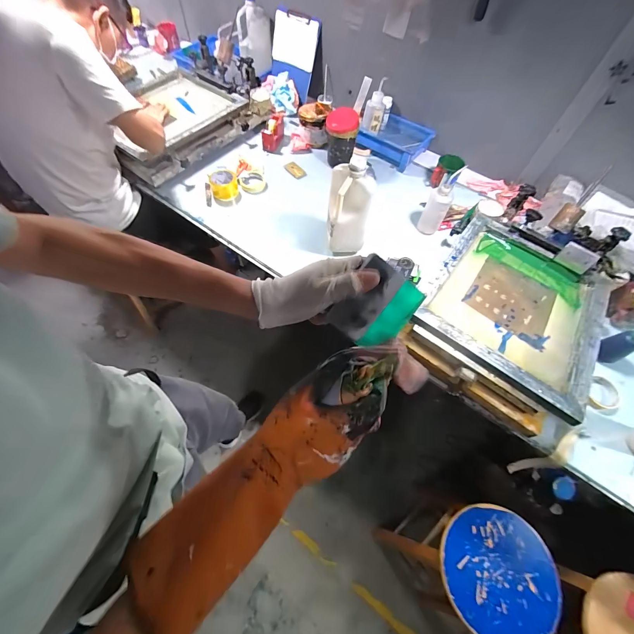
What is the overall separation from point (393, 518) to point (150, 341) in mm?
1460

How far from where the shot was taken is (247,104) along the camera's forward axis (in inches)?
50.33

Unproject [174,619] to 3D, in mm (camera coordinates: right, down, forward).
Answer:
(-118, 250, 254)

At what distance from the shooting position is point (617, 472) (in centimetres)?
72.8

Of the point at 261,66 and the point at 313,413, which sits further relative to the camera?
the point at 261,66

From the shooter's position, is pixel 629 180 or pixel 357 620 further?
pixel 357 620

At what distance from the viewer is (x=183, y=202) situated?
3.745ft

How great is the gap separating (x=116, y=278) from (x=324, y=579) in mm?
1396

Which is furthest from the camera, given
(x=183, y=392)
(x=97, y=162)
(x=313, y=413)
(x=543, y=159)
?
(x=543, y=159)

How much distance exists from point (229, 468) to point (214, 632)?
1182 mm

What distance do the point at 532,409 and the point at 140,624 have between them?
0.781 m

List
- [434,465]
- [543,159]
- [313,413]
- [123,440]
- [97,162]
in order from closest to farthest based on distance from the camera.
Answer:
[313,413], [123,440], [97,162], [543,159], [434,465]

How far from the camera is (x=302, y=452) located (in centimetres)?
31.9

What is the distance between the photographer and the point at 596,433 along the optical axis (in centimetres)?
76.8

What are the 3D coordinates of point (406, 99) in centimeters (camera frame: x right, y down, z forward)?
(44.5, -108.4, 153.3)

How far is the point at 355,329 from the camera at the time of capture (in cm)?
33.9

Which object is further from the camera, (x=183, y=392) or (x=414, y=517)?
(x=414, y=517)

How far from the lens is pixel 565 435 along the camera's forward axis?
744 millimetres

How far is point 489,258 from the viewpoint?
0.863m

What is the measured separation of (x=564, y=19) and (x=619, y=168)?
0.486 m

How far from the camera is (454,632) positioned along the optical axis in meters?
1.186

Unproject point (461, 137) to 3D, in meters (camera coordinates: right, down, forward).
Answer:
(0.739, -0.919, 1.575)

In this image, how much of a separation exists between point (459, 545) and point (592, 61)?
5.175ft
